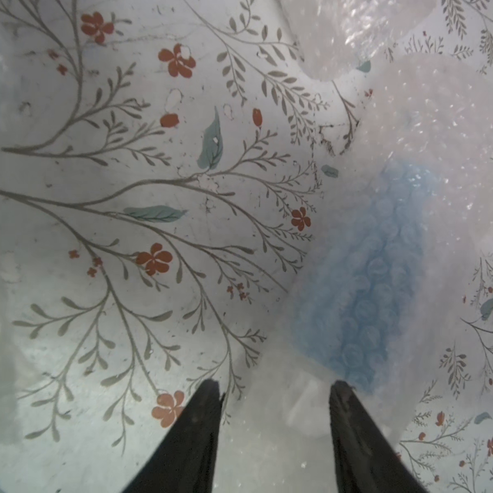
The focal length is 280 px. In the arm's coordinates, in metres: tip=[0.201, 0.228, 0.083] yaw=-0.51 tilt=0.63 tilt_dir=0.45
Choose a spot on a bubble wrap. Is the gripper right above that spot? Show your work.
Bubble wrap: at (342, 31)
Where the gripper would land: (228, 340)
Offset right in the image ≈ 0.060 m
Offset up in the image ≈ 0.171 m
Image right, in the arm's axes = (cos(yaw), sin(yaw)) = (cos(-0.51), sin(-0.51)) = (0.873, -0.488)
Image up, in the arm's axes = (-sin(yaw), cos(yaw)) = (0.488, 0.873)
Move = offset right × image right + offset up × image up = 0.060 × (0.873, -0.488) + 0.171 × (0.488, 0.873) = (0.136, 0.120) m
Target = tip + move = (0.201, 0.228) + (0.136, 0.120) = (0.337, 0.348) m
Distance to move = √(0.136² + 0.120²) = 0.181 m
Lined up (within 0.02 m)? 0.181 ≥ 0.02, so no
